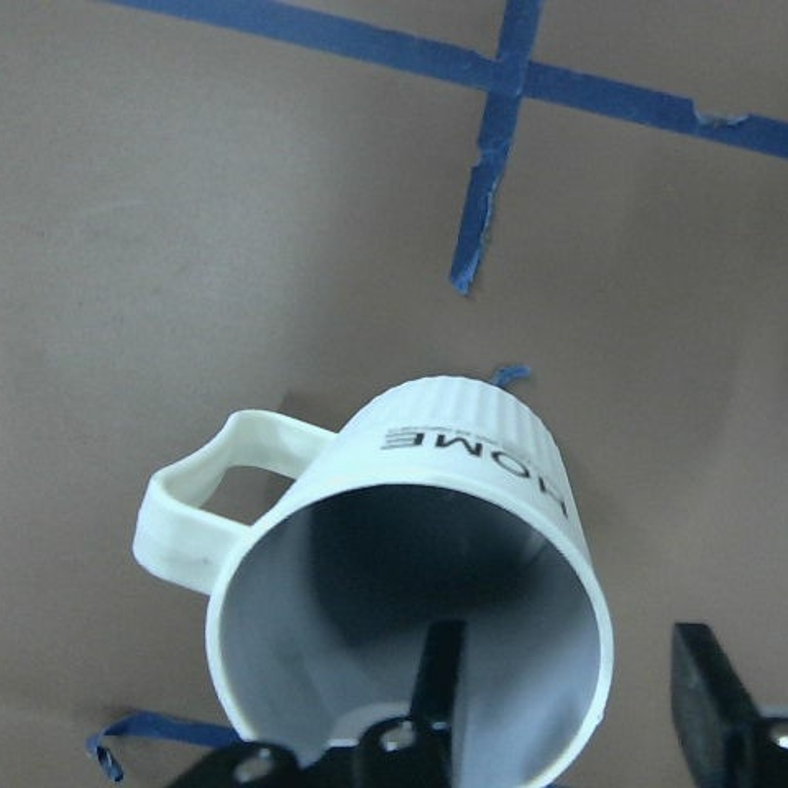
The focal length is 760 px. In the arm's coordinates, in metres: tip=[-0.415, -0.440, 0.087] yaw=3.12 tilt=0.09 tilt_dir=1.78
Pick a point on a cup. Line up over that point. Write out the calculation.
Cup: at (432, 513)
Going straight down, the gripper lands at: (541, 513)
Error right in the image ≈ -0.036 m
Error up in the image ≈ 0.002 m
Image right, in the arm's axes = (cos(yaw), sin(yaw)) = (cos(3.12), sin(3.12)) = (-1.000, 0.022)
Image up, in the arm's axes = (-sin(yaw), cos(yaw)) = (-0.022, -1.000)
Move = error right * image right + error up * image up = -0.036 * (-1.000, 0.022) + 0.002 * (-0.022, -1.000) = (0.036, -0.003) m
Target = tip + move = (-0.415, -0.440) + (0.036, -0.003) = (-0.379, -0.443) m
Length of the move = sqrt(0.036^2 + (-0.003)^2) = 0.036 m
Lined up before moving (within 0.02 m)? 0.036 >= 0.02, so no
